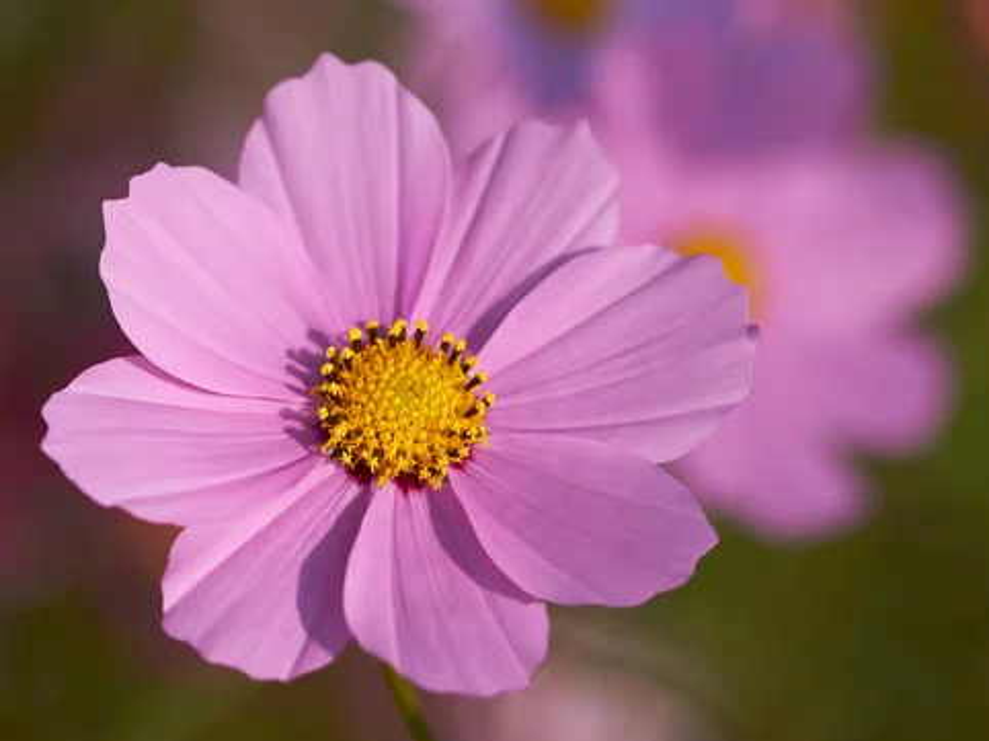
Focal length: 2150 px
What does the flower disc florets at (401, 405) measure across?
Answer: 18 millimetres
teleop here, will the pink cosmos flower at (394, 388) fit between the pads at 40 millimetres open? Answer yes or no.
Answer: no
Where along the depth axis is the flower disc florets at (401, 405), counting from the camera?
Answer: 235 millimetres
